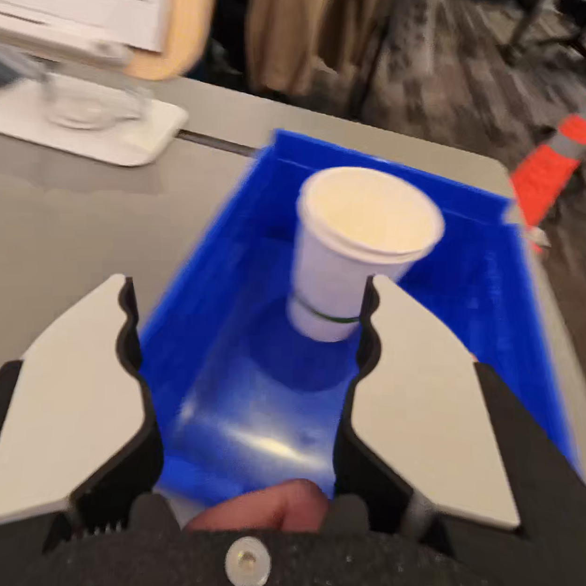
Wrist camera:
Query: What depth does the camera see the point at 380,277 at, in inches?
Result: about 4.9 in
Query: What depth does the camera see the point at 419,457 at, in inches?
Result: about 2.7 in
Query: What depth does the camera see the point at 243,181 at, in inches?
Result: about 11.1 in
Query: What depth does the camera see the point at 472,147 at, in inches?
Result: about 93.8 in
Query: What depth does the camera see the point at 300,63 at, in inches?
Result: about 59.3 in
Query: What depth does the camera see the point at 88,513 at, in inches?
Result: about 2.3 in
